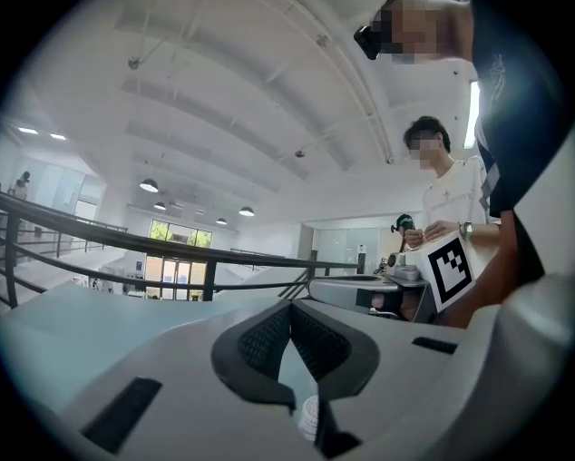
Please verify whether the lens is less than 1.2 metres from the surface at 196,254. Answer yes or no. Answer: yes
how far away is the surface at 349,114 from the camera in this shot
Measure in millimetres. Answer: 2102
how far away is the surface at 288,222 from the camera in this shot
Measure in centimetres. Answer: 487.7
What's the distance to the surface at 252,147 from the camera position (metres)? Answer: 3.496
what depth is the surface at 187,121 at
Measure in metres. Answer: 2.456
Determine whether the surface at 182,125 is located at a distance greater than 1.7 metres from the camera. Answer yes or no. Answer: yes
